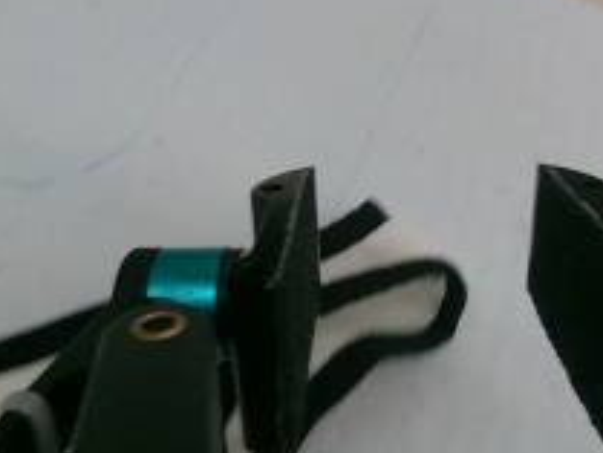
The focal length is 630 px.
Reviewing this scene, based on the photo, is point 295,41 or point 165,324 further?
point 295,41

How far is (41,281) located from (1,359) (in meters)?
0.02

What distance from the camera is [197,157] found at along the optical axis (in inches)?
8.41

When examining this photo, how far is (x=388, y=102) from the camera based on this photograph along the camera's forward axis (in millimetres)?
235

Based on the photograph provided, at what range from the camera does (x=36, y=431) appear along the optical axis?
0.07 meters

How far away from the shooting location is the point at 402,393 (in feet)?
0.59

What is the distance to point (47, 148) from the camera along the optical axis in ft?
0.69

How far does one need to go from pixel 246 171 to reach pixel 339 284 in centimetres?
5.0

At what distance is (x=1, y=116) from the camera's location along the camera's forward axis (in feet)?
0.70

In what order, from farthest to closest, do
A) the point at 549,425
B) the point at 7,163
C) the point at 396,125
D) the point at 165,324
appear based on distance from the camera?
the point at 396,125
the point at 7,163
the point at 549,425
the point at 165,324

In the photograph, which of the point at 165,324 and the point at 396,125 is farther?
the point at 396,125

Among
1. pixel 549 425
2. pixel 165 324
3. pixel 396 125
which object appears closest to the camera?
pixel 165 324

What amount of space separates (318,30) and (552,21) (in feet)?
0.35

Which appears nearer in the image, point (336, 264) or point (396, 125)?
point (336, 264)

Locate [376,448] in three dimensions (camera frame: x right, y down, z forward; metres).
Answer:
(0.021, 0.061, 0.171)

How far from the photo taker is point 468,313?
0.19 metres

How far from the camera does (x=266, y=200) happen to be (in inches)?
3.89

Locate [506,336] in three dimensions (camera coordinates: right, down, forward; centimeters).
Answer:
(6.4, 3.4, 19.1)

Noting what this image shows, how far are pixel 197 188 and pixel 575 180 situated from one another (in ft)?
0.44

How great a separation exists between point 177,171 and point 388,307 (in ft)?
0.27

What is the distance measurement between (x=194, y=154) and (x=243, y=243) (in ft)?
0.12

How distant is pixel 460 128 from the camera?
0.23m

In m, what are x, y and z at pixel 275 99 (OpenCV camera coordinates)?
(-0.009, -0.046, 0.230)
